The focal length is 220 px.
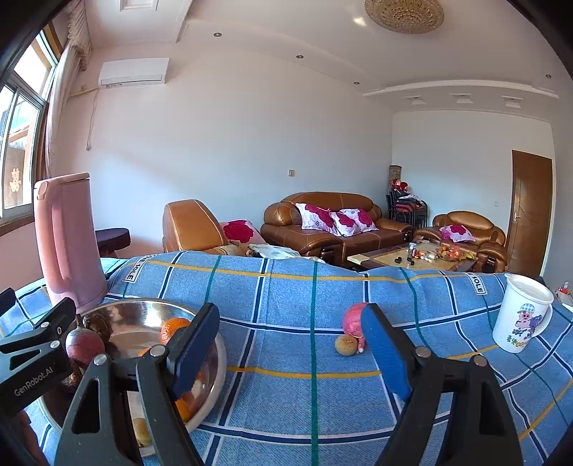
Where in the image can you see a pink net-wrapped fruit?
(350, 320)

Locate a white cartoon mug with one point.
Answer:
[523,314]

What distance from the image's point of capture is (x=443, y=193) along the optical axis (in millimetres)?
3233

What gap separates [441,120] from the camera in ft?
9.73

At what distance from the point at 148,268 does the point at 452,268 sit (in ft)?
6.16

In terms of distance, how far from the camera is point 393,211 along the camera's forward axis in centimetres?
371.9

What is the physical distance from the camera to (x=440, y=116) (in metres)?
2.95

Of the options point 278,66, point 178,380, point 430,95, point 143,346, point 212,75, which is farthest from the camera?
point 430,95

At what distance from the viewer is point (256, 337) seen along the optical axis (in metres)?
0.26

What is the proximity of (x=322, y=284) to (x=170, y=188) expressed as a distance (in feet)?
7.49

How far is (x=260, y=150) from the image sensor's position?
8.246 feet

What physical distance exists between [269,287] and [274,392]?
158 mm

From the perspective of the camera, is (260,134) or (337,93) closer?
(260,134)

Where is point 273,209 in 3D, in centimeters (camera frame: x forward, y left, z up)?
(262.9, 19.2, 45.0)

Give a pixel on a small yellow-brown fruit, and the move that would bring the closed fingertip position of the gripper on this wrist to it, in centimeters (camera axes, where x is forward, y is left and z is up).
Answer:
(346, 344), offset (10.0, -6.4, -7.5)

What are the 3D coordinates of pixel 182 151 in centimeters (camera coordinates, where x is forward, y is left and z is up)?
(201.2, 115.1, 102.7)

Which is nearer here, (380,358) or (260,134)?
(380,358)

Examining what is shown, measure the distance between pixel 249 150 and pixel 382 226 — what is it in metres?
2.21

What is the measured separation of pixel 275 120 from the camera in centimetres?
251.8

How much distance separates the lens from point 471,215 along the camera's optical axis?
103.89 inches
